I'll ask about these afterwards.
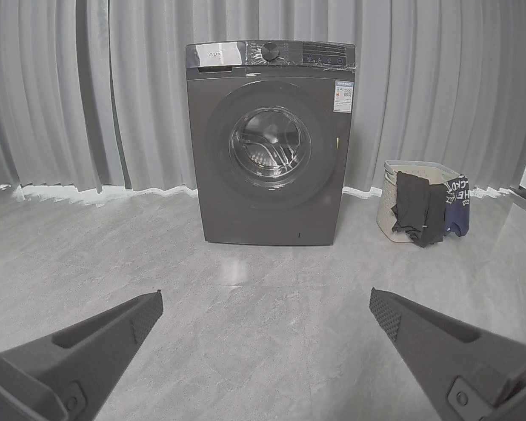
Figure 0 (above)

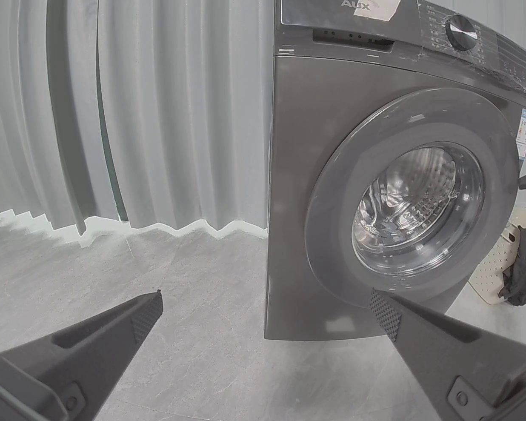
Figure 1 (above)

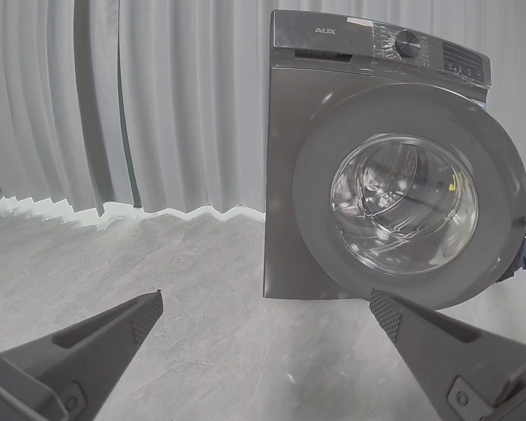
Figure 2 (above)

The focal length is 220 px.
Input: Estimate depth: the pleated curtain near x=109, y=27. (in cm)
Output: 67.2
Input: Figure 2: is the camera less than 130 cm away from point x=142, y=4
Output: Yes
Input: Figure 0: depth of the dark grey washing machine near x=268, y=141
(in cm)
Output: 77.7
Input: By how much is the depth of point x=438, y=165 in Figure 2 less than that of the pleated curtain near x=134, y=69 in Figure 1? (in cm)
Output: 23.6
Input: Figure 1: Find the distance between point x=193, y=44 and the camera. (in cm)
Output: 66.9
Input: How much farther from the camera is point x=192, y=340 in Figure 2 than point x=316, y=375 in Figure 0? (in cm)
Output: 8.3
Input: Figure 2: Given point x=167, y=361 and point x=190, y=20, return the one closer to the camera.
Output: point x=167, y=361
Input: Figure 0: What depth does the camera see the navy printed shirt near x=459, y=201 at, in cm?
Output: 82.9
